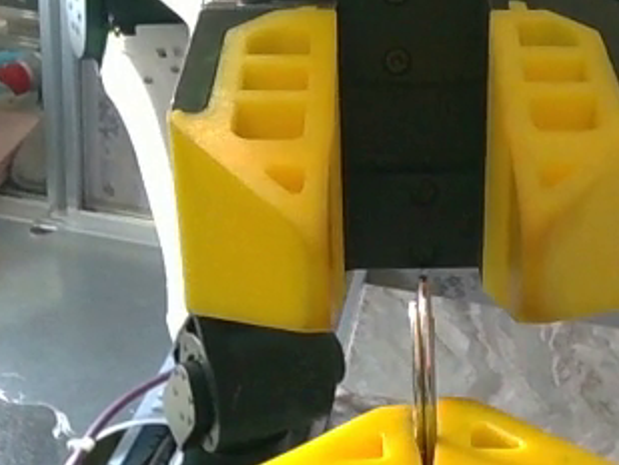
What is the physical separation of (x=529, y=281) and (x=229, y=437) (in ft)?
1.100

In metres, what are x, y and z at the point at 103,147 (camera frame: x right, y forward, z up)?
(-0.197, 0.786, 0.084)

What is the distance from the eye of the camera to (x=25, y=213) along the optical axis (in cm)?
77.9

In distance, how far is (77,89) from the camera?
0.743 meters

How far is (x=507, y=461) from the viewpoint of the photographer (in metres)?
0.077

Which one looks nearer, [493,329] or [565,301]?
[565,301]

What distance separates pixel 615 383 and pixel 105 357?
402mm

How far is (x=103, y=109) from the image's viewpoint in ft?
2.518

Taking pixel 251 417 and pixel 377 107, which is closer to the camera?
pixel 377 107

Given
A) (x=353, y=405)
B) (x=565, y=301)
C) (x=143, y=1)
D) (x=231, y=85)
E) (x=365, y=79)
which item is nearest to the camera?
(x=565, y=301)

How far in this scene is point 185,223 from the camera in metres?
0.120

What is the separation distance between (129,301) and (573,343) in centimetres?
37.9

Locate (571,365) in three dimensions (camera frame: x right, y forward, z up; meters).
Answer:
(0.220, 0.648, -0.112)

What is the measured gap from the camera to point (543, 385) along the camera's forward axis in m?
0.623

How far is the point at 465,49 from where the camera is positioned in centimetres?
15.9

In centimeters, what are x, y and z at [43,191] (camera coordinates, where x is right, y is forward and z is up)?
(-26.0, 81.2, 4.3)

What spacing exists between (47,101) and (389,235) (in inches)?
24.98

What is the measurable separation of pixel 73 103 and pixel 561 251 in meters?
0.705

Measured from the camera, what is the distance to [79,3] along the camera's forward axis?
51.2 cm

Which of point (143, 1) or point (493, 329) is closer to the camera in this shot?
point (143, 1)

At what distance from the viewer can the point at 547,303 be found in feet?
0.329

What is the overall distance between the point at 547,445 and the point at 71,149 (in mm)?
737

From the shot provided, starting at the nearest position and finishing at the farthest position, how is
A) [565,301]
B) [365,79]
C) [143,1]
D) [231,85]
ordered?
[565,301], [231,85], [365,79], [143,1]
